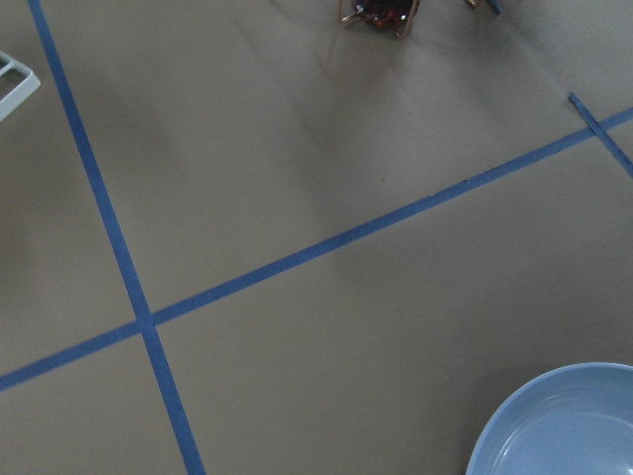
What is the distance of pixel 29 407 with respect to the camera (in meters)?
0.310

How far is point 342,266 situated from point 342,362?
0.072 meters

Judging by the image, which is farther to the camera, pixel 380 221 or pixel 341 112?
pixel 341 112

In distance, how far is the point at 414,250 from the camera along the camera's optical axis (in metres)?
0.360

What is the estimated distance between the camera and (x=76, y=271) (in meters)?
0.348

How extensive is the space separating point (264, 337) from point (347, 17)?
1.039ft

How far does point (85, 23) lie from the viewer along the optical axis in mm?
445

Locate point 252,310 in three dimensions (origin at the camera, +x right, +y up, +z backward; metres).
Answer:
(-0.047, -0.052, -0.339)

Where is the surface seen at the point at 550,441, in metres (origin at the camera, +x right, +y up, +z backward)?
(0.155, -0.134, -0.304)

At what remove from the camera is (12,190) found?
37.3 centimetres

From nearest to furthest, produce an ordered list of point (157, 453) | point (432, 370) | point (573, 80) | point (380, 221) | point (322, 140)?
1. point (157, 453)
2. point (432, 370)
3. point (380, 221)
4. point (322, 140)
5. point (573, 80)

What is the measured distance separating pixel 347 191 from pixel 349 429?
0.181 metres

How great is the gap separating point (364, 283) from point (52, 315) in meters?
0.230

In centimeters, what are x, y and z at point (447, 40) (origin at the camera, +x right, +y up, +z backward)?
(12.6, 19.4, -44.5)

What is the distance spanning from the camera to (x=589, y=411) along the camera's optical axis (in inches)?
12.22

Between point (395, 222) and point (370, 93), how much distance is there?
0.425ft

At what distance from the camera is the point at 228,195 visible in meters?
0.375

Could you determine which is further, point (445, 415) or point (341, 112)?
point (341, 112)

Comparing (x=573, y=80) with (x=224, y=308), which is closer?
(x=224, y=308)

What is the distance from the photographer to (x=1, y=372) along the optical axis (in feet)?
1.044

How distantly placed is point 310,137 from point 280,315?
0.158 metres

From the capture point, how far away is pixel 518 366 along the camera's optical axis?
0.327 meters

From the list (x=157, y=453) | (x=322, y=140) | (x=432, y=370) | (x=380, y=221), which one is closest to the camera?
(x=157, y=453)
